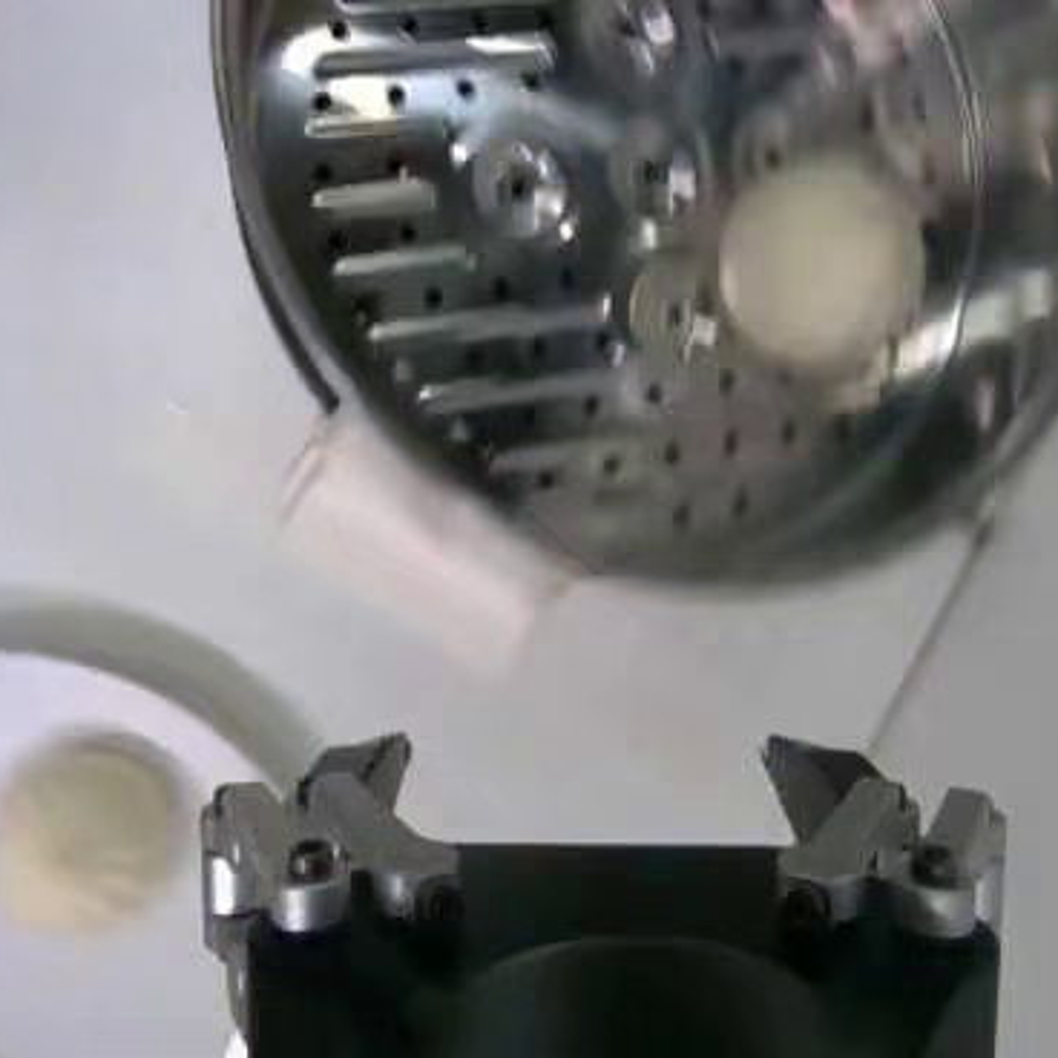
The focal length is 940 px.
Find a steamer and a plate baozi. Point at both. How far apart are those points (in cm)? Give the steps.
Steamer: at (481, 263), depth ≈ 33.0 cm
Plate baozi: at (87, 829), depth ≈ 43.0 cm
Gap in the image plane ≈ 29.8 cm
Depth gap = 43.0 - 33.0 = 10.0 cm
Distance = √(gap in the image plane² + depth gap²) = √(29.8² + 10.0²) = 31.4 cm
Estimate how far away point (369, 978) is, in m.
0.13
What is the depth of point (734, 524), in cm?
34.7
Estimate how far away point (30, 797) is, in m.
0.42
